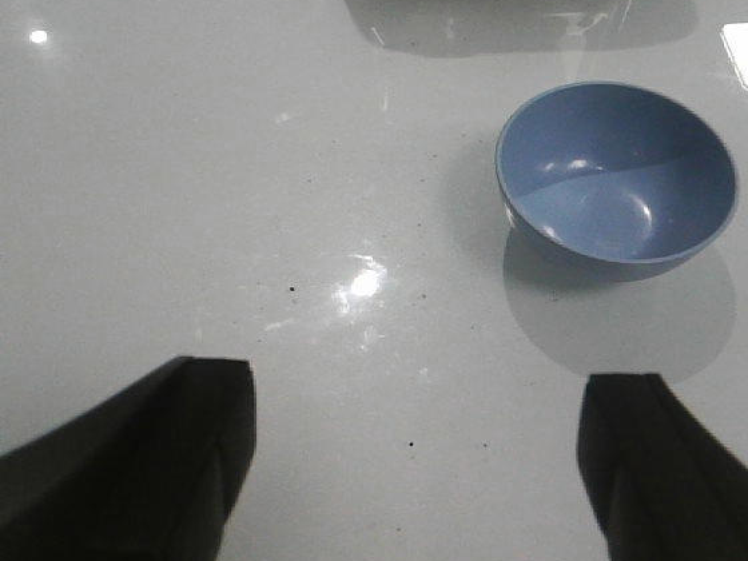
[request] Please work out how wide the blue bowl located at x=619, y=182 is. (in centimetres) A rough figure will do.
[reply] 13 centimetres
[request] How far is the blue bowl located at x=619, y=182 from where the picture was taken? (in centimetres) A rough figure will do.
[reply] 42 centimetres
